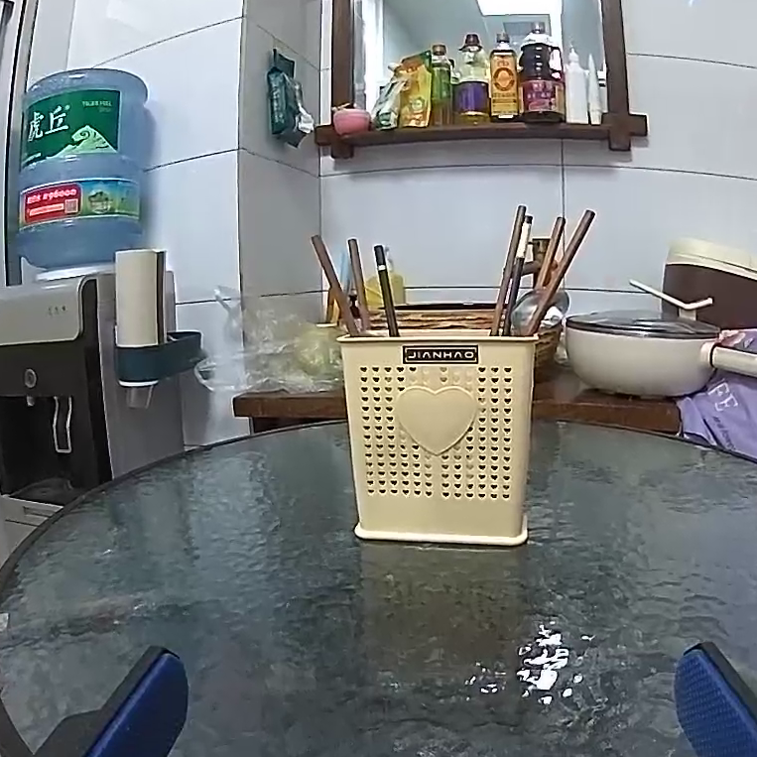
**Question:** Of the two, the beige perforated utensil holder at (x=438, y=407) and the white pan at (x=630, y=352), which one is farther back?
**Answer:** The white pan

